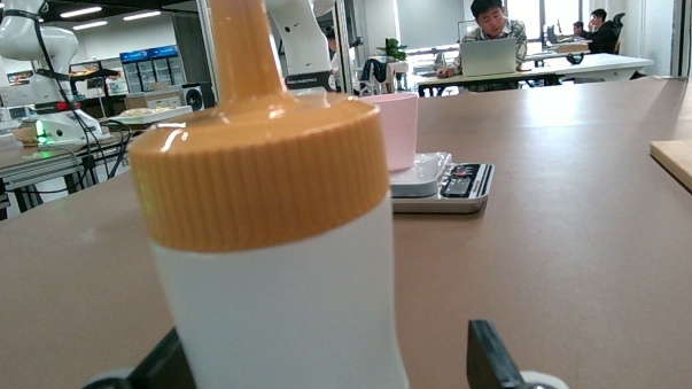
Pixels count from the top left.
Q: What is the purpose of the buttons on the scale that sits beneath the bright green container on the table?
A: The container is pink, not green.
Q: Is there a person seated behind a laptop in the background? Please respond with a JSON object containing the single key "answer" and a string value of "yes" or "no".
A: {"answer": "yes"}
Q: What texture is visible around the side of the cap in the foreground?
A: The side of the cap is covered in fine vertical ridges.
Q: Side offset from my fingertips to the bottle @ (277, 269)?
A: 7 mm left.
